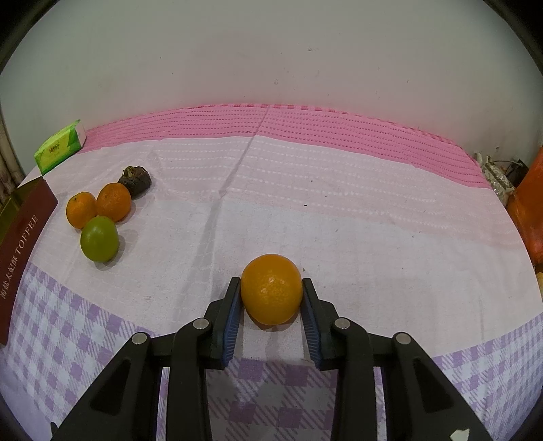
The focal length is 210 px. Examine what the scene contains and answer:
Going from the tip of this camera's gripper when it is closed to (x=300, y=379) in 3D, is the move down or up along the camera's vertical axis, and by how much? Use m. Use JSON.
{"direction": "down", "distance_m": 0.044}

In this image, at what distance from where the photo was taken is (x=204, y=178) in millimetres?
198

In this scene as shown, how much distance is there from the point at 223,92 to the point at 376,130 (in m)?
0.295

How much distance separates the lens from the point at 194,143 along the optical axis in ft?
0.824

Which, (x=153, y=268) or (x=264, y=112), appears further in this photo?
(x=264, y=112)

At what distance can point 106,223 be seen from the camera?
12.2 cm

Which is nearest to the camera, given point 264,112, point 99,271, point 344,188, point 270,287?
point 270,287

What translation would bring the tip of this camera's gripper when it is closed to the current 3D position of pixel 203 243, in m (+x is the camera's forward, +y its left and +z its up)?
(0.018, 0.050, 0.027)

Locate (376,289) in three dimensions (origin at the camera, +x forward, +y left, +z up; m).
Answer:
(0.125, -0.072, -0.040)

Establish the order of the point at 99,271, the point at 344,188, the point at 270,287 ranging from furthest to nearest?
the point at 344,188 → the point at 99,271 → the point at 270,287

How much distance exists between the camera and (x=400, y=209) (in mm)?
179

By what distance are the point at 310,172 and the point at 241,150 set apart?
88 mm

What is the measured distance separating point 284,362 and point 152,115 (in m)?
0.487

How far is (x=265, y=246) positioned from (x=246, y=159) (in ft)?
0.382

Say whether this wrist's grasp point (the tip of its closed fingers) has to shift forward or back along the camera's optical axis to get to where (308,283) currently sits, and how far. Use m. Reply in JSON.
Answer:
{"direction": "back", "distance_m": 0.019}

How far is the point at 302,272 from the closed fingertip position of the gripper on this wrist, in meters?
0.022

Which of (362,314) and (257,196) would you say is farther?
(257,196)

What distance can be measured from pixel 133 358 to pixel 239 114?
1.180 feet

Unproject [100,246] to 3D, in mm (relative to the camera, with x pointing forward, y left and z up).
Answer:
(116, 124, -12)

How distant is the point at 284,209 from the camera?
0.170 metres

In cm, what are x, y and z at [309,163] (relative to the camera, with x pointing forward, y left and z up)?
(21.9, -4.3, 7.4)

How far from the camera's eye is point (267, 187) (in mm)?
187

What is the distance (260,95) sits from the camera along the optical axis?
339 millimetres

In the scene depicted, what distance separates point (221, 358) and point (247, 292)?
1.65 inches

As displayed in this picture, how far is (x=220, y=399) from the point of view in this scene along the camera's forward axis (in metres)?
0.081

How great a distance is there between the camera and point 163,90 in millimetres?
328

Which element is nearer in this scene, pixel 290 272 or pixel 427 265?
pixel 290 272
